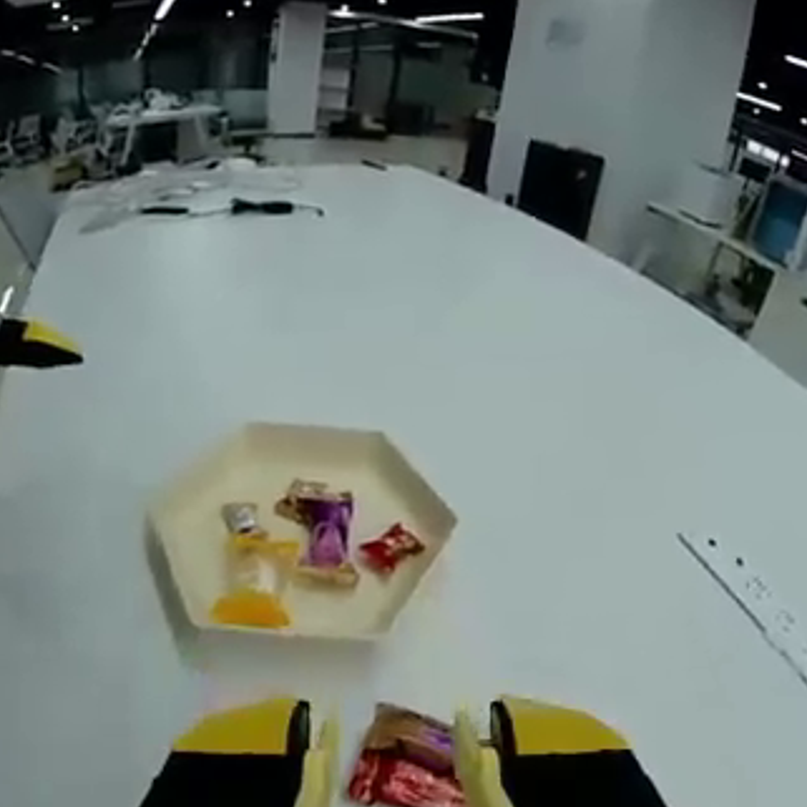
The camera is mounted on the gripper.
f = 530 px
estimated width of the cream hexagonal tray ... 21.3 cm
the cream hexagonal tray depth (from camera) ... 42.9 cm
